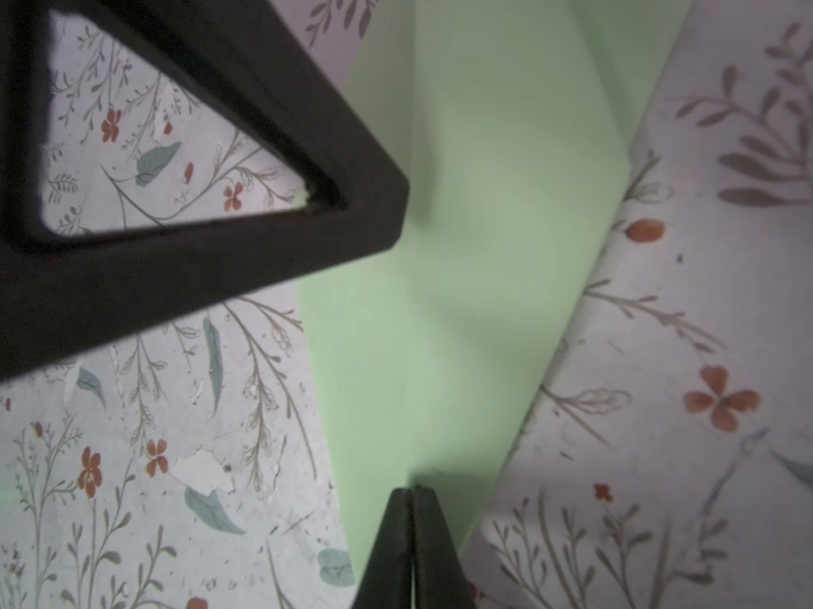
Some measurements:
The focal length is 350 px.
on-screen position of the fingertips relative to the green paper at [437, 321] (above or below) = below
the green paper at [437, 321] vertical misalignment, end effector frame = 4 cm up
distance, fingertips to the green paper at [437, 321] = 5 cm
